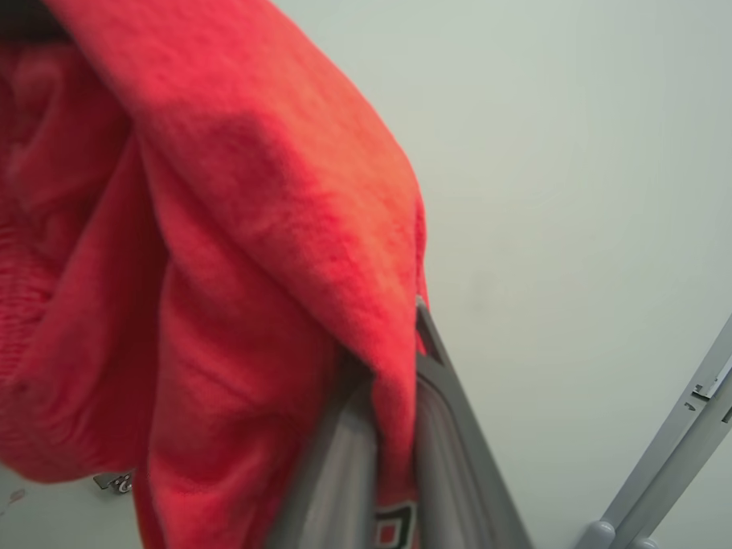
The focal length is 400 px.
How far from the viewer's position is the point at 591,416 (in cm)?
56.9

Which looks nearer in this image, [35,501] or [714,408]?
[714,408]

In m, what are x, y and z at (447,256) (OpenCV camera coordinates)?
(0.121, -0.026, 0.580)

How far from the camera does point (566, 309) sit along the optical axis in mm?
550

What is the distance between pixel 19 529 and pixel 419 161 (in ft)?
2.605

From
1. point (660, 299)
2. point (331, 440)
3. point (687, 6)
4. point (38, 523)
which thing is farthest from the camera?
point (38, 523)

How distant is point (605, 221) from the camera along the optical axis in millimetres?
511

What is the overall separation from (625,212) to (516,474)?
1.414 feet

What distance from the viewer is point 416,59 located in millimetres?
521

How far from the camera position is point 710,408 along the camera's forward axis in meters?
0.524

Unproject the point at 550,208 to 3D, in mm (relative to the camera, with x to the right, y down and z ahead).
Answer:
(253, -90, 526)

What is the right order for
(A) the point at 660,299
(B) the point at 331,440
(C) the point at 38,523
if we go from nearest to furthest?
1. (B) the point at 331,440
2. (A) the point at 660,299
3. (C) the point at 38,523

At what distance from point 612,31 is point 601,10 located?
28 mm

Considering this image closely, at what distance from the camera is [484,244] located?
56.1cm

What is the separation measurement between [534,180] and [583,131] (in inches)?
3.30

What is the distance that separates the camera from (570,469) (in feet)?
1.948

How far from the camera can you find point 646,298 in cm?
51.8

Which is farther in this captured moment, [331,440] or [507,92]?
[507,92]

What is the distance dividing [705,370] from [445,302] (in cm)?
37.0

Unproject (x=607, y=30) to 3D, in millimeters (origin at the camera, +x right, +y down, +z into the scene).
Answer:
(293, -296, 453)

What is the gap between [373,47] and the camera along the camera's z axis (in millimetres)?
533

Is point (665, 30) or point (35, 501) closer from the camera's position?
point (665, 30)

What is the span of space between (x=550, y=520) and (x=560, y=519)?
0.053 feet
